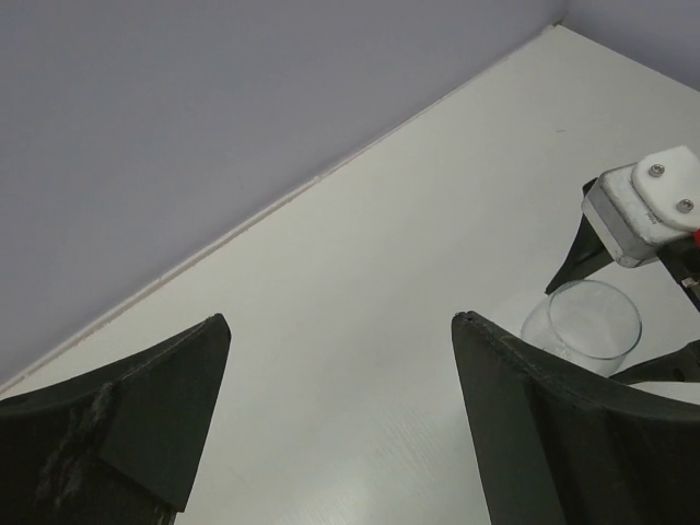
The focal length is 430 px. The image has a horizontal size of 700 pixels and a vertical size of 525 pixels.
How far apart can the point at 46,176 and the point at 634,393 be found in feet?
1.655

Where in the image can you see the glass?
(591, 323)

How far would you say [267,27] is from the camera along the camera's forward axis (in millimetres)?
454

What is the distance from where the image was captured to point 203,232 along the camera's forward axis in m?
0.601

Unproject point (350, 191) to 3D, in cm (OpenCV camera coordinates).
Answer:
(-0.3, -11.2, 63.5)

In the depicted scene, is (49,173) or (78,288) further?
(78,288)

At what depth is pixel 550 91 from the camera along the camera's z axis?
686 mm

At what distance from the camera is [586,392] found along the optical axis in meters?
0.076

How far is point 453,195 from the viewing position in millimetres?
609

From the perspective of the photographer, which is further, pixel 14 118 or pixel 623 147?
pixel 623 147

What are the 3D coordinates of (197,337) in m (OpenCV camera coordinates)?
(-0.045, 0.020, 0.123)

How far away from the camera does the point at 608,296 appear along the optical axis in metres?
0.324

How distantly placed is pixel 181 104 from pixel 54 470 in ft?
1.509

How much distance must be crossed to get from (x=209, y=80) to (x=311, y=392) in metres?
0.363

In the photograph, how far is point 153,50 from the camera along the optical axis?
0.400 m

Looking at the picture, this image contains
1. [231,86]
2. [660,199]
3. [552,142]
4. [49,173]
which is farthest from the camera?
[552,142]

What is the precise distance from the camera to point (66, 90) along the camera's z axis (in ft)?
1.240

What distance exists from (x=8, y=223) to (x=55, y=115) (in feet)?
0.418
